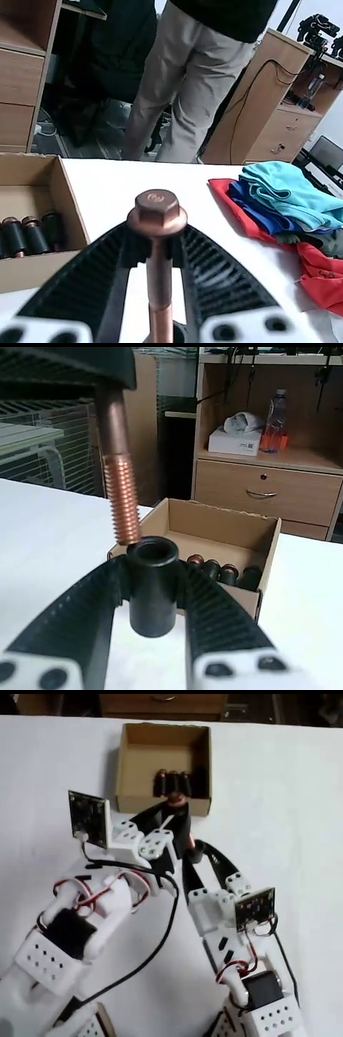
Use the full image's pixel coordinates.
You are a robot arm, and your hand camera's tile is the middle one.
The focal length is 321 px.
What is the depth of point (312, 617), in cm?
31.9
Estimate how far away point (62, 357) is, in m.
0.093
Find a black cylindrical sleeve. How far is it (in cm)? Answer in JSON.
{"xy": [153, 599], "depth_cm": 12.8}
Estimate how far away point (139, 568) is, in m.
0.122
